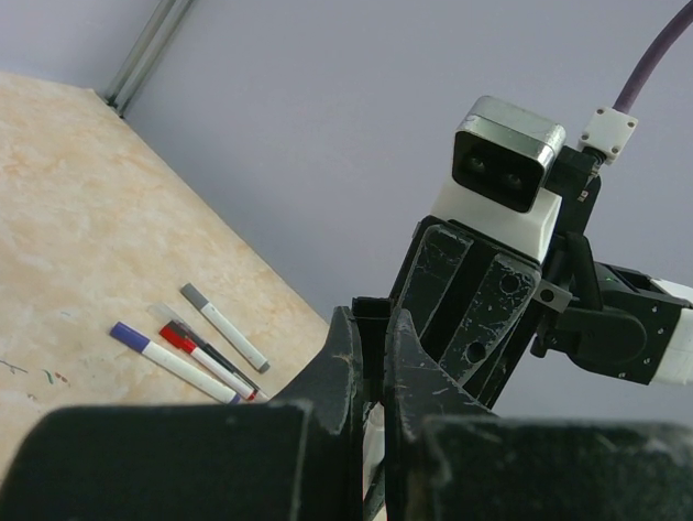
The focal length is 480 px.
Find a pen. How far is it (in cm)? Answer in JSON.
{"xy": [191, 294], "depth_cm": 49.3}
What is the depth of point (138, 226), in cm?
52.8
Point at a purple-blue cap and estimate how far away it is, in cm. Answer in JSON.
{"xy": [127, 336], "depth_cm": 39.2}
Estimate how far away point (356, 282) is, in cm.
72.4
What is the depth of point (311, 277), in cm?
74.0
